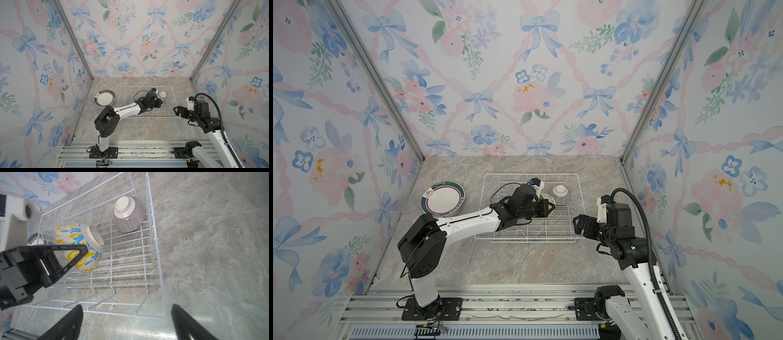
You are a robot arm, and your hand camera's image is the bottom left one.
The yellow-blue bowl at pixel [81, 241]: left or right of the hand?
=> Left
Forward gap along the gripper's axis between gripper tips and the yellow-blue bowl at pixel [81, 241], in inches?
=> 4.7 in
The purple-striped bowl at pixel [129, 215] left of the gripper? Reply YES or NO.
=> NO
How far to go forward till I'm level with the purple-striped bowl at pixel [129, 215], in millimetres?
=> 229 mm
